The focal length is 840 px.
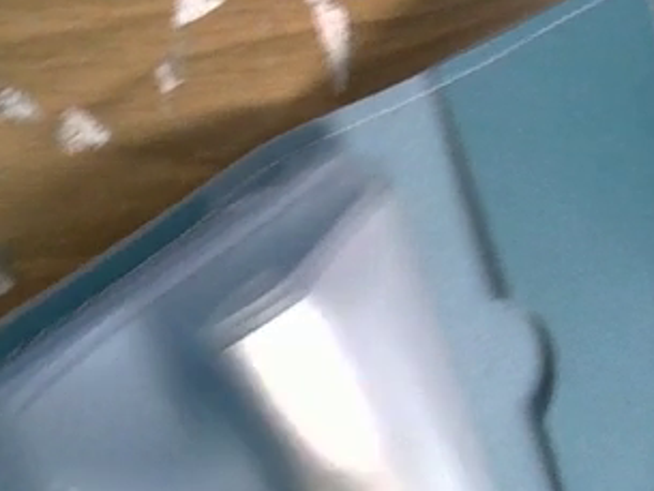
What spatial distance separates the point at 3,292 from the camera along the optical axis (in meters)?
0.09

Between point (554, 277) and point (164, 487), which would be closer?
point (164, 487)

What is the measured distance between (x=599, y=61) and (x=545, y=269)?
1.49 inches

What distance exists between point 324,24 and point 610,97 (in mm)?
54

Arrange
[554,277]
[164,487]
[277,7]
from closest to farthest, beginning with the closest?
[164,487] → [277,7] → [554,277]

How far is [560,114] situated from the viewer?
0.467 ft

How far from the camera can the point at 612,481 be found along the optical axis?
0.512ft

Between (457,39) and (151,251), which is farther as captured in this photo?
(457,39)

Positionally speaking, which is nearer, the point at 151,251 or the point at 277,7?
the point at 151,251

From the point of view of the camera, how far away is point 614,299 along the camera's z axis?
153 millimetres

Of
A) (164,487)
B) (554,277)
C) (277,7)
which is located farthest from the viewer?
(554,277)

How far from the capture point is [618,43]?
0.15m

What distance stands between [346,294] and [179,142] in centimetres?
2.9

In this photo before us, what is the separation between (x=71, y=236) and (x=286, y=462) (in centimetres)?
3.8

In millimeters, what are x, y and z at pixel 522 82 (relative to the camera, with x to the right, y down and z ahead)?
(32, -26, 138)

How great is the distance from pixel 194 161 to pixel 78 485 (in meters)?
0.04

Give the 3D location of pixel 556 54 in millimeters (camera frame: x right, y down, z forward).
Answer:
(38, -32, 142)

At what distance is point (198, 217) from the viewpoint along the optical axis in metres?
0.11

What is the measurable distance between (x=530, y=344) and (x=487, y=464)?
0.071ft

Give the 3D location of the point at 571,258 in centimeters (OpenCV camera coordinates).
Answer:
(4.3, 0.2, 14.5)

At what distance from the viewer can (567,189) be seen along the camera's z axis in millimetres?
144

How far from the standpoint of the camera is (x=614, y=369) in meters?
0.15

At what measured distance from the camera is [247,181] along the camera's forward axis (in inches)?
4.33
